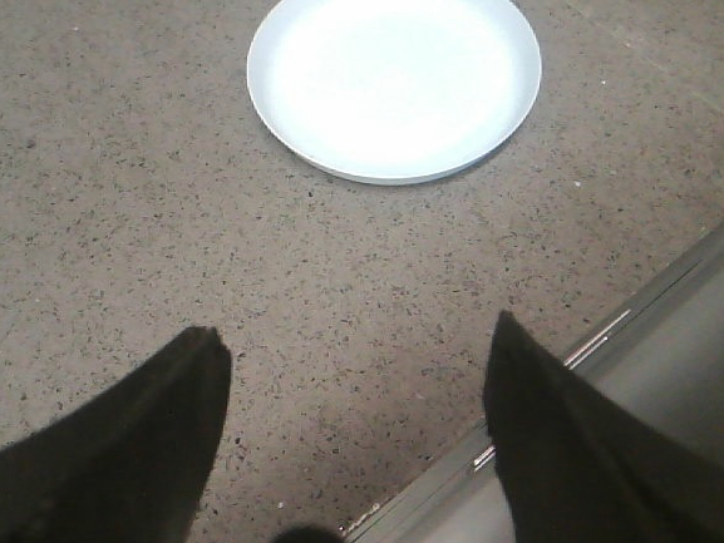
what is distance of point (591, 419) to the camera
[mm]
86 millimetres
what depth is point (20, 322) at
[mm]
330 millimetres
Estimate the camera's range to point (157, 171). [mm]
372 millimetres
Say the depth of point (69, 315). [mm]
331 millimetres
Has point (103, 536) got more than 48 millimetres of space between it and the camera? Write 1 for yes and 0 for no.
1
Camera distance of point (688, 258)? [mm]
333 millimetres
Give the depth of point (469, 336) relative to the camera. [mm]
317 millimetres
